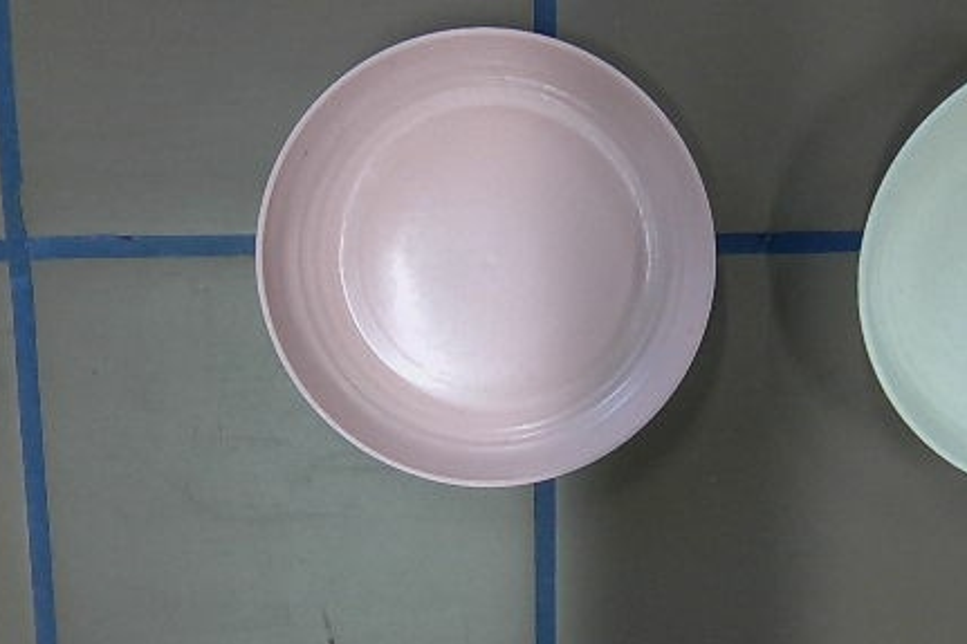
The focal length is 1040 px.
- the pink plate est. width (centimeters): 20
